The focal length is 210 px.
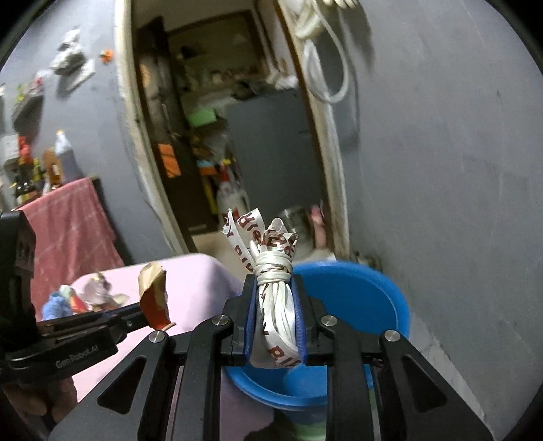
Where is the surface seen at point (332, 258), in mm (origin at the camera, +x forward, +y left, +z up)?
(994, -312, -160)

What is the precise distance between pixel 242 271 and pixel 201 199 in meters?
0.731

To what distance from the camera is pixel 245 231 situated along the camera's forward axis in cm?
13.7

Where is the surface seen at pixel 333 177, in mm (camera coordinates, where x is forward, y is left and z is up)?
(809, -264, 199)

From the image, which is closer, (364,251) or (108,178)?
(108,178)

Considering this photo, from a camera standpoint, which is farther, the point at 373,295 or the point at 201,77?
the point at 201,77

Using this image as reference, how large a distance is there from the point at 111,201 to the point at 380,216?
3.616 ft

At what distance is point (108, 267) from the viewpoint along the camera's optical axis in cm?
58.9

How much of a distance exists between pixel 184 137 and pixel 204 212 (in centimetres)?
61.1

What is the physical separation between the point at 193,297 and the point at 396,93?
67.2 centimetres

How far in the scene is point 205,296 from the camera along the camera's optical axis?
258 millimetres

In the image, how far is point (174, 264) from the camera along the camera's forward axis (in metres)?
0.345

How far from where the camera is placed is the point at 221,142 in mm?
1773

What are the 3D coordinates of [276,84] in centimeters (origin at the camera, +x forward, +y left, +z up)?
(115.6, -4.7, 93.9)

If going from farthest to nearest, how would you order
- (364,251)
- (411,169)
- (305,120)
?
(305,120) → (364,251) → (411,169)

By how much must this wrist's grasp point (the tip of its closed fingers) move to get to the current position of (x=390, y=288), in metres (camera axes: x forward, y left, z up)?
(0.133, -0.179, -0.057)

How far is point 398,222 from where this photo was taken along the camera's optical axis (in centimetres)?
62.0

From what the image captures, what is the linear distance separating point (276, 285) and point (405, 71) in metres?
0.597

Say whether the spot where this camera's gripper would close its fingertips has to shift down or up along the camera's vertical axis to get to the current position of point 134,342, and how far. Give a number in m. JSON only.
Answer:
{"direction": "down", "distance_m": 0.104}

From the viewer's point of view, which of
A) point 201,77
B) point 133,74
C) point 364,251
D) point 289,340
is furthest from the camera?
point 201,77

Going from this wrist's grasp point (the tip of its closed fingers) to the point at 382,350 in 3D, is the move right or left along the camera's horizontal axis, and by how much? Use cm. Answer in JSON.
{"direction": "right", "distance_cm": 4.0}

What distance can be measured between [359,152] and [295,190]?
0.497 meters

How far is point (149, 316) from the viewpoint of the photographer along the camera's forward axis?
0.426 feet

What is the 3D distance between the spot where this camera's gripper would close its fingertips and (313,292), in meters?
0.280

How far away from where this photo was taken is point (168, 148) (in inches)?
53.36

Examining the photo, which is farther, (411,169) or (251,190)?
(251,190)

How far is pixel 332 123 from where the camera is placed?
0.704 m
